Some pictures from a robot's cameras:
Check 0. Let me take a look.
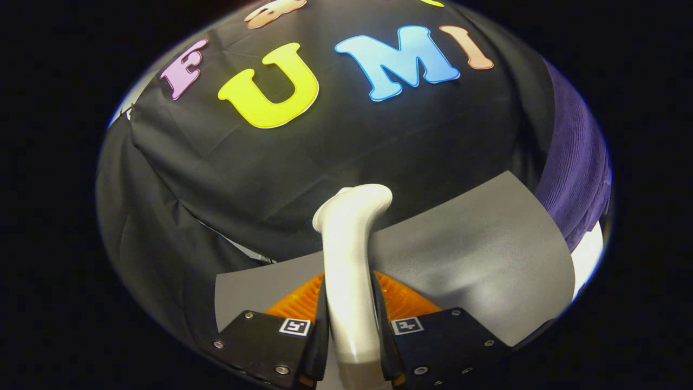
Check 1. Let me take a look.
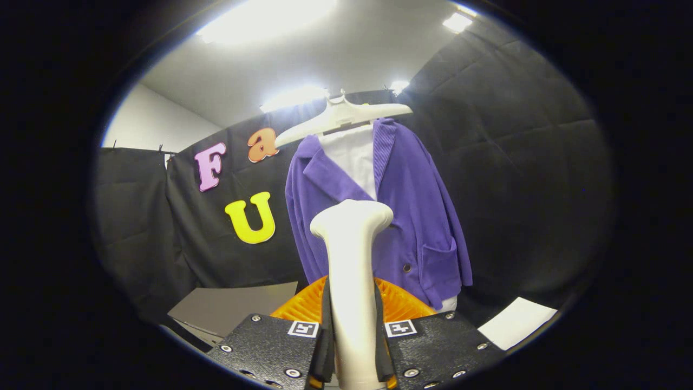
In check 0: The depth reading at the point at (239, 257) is 63.9 cm.
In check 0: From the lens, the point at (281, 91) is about 41.7 cm away.
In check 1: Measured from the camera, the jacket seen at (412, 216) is 37.9 cm away.
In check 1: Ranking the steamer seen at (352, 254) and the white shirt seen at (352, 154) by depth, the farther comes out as the white shirt.
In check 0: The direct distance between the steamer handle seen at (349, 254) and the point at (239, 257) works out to 75.1 cm.
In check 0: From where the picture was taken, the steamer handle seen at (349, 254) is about 12.7 cm away.
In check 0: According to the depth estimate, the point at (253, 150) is 51.8 cm from the camera.
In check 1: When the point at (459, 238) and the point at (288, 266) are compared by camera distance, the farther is the point at (288, 266).
